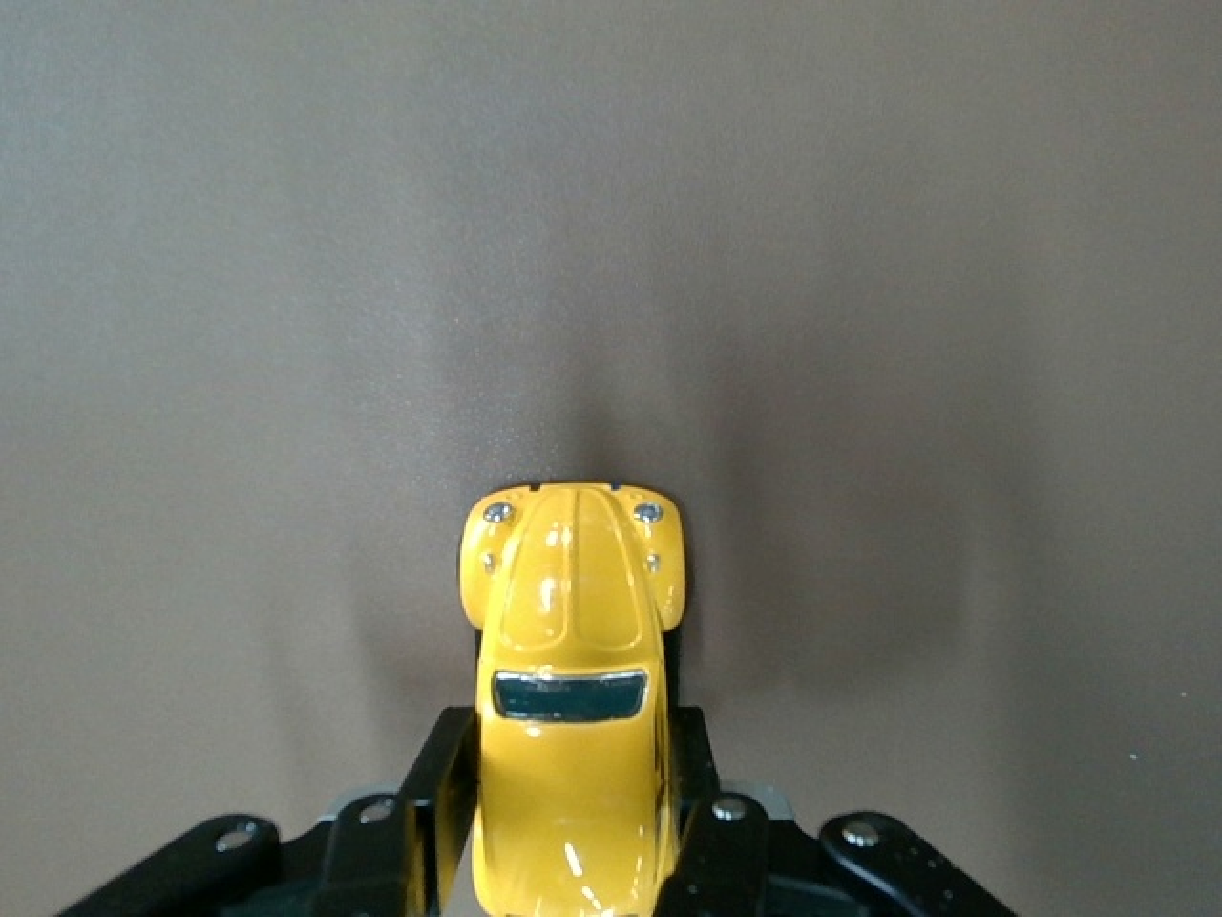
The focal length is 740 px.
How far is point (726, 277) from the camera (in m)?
0.16
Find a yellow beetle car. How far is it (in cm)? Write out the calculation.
Location: (569, 568)
Endpoints: (476, 700), (667, 700)
Apparent size = 667 − 476 = 191 px
True size ≈ 3.7 cm
Distance = focal length × true size ÷ apparent size = 740 × 3.7 ÷ 191 = 14.3 cm
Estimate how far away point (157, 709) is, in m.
0.17
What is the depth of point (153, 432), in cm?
16.6
